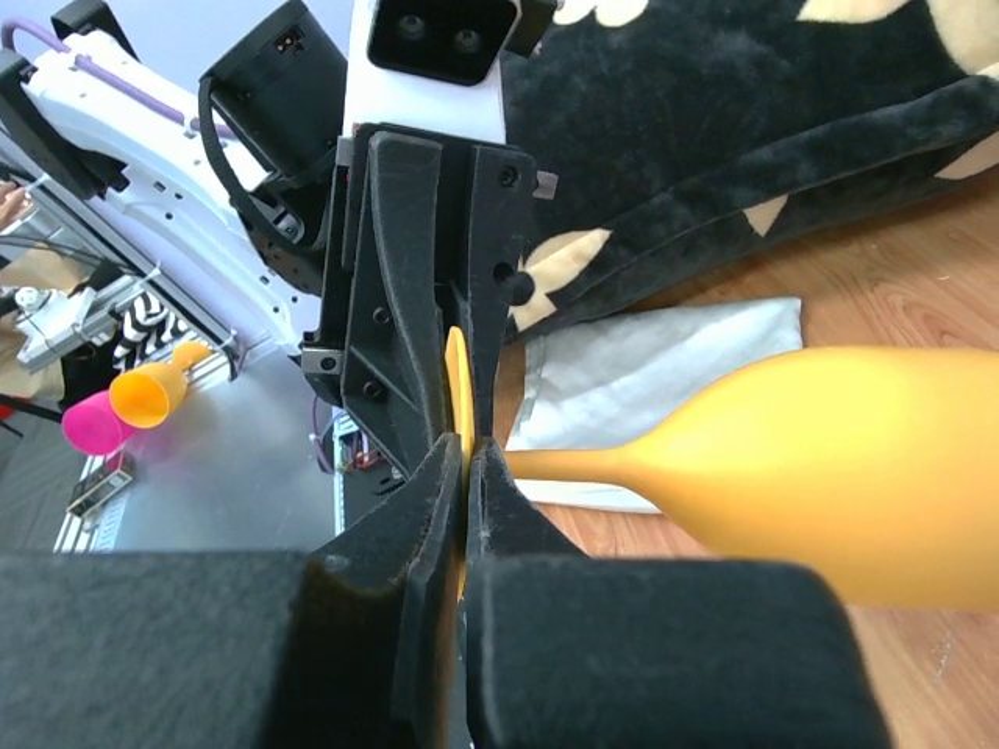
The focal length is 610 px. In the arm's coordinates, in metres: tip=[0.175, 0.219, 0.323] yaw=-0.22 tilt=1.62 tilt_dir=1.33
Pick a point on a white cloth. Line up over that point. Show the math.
White cloth: at (609, 378)
Where the gripper would land: (706, 734)
Offset right in the picture ≈ -0.019 m
Offset up in the picture ≈ 0.279 m
Picture right, in the arm's axes = (cos(yaw), sin(yaw)) = (cos(-0.22), sin(-0.22)) = (0.976, -0.218)
Picture up, in the arm's axes = (-sin(yaw), cos(yaw)) = (0.218, 0.976)
Move = offset right · picture right + offset up · picture up = -0.019 · (0.976, -0.218) + 0.279 · (0.218, 0.976) = (0.042, 0.276) m
Target = tip + move = (0.175, 0.219) + (0.042, 0.276) = (0.217, 0.495) m
Distance to move = √(0.042² + 0.276²) = 0.279 m
Already lined up (within 0.02 m)? 0.279 ≥ 0.02, so no
